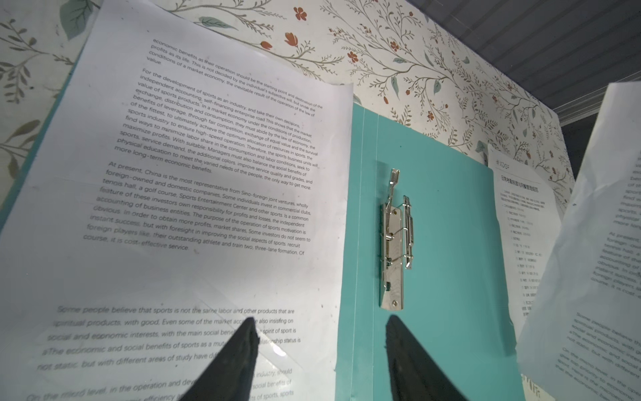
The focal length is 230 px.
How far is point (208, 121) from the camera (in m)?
0.181
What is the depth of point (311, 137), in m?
0.221
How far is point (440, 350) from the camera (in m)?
0.236
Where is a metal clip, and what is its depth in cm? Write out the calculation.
Location: (397, 222)
Endpoints: (381, 240), (413, 240)
Span in pixels = 413 - 381 = 32 px
Physical span: about 3.0 cm
Distance from the camera = focal length * physical span / span in pixels = 230 * 3.0 / 32 = 21.6 cm
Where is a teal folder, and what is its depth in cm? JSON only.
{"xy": [455, 315], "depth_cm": 25.7}
